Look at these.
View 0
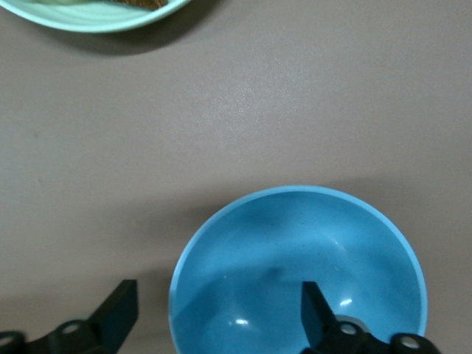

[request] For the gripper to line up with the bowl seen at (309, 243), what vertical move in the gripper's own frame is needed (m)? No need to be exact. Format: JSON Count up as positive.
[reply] {"up_m": 0.02}
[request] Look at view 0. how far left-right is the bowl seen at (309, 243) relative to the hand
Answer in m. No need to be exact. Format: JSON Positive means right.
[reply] {"right_m": 0.06}
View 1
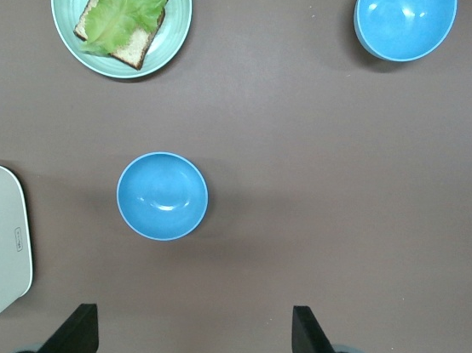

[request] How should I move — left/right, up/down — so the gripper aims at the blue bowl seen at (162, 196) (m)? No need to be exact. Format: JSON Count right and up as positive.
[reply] {"right_m": -0.08, "up_m": 0.02}
